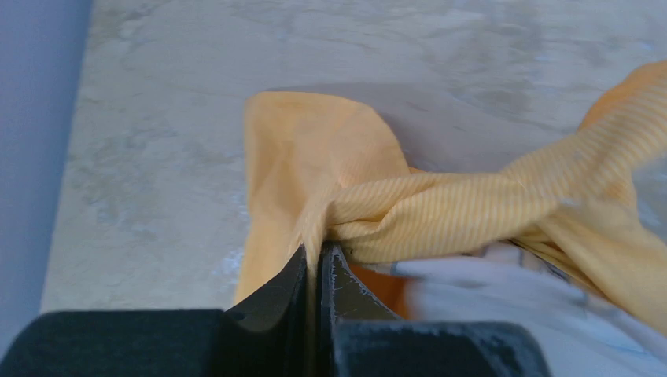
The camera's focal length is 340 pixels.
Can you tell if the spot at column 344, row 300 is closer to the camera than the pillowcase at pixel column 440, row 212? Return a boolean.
True
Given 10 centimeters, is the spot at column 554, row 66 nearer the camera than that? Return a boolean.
False
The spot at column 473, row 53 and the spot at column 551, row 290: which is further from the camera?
The spot at column 473, row 53.
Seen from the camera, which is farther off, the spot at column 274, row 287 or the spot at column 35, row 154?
The spot at column 35, row 154.
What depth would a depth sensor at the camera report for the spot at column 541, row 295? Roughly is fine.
Roughly 18 centimeters.
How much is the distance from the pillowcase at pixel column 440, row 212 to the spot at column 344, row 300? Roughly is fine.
Roughly 9 centimeters.
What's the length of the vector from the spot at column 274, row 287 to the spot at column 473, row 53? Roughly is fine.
Roughly 27 centimeters.
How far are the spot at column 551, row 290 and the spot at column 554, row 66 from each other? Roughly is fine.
Roughly 19 centimeters.
